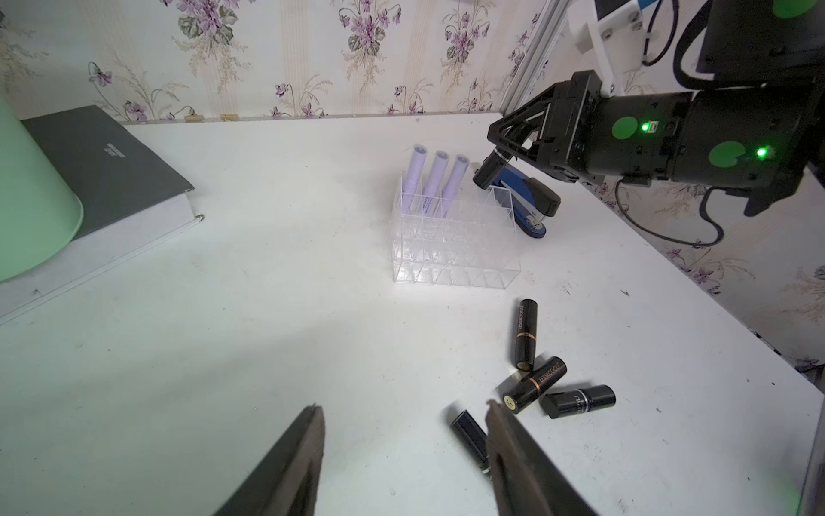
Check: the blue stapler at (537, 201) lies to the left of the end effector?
no
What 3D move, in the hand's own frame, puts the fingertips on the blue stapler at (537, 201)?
right: 0.192 m; down: 0.040 m; forward: 0.352 m
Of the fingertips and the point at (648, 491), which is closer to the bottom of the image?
the point at (648, 491)
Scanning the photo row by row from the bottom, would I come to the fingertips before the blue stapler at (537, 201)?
yes
